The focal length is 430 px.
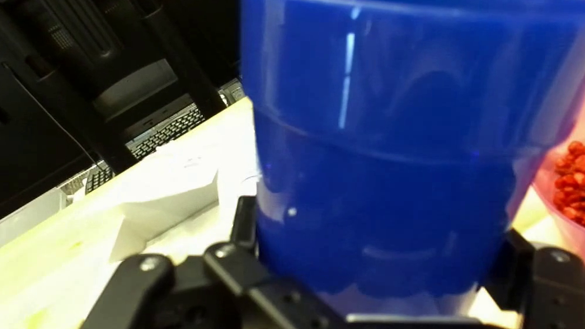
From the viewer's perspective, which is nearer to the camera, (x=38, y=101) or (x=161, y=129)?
(x=38, y=101)

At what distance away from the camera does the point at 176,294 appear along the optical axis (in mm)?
107

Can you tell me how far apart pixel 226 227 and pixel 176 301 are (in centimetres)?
23.6

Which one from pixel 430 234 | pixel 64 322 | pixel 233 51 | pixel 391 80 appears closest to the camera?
pixel 391 80

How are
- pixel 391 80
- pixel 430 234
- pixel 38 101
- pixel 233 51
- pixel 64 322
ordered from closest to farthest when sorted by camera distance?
pixel 391 80, pixel 430 234, pixel 64 322, pixel 38 101, pixel 233 51

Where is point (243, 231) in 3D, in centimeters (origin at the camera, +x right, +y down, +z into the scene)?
(-1.5, 2.0, 13.0)

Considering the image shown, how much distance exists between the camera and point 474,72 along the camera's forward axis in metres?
0.08

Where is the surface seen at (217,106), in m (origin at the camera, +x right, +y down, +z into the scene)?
(-0.195, -0.150, 1.110)

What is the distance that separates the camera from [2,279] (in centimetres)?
48.4

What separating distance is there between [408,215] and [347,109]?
0.03 metres

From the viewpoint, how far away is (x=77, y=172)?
1.11m

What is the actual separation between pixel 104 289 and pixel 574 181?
24.4 centimetres

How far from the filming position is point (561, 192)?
24.6 cm

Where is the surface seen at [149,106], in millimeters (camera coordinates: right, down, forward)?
(-366, -148, 1095)

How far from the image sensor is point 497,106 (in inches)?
3.22

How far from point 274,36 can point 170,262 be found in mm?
62

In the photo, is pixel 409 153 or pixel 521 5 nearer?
pixel 409 153

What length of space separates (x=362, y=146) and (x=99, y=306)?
66mm

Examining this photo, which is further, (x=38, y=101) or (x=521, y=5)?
(x=38, y=101)

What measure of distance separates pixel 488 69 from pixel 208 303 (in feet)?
0.28

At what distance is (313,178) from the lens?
0.10m

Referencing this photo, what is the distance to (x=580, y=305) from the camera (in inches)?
3.63

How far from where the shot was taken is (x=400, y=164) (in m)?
0.09
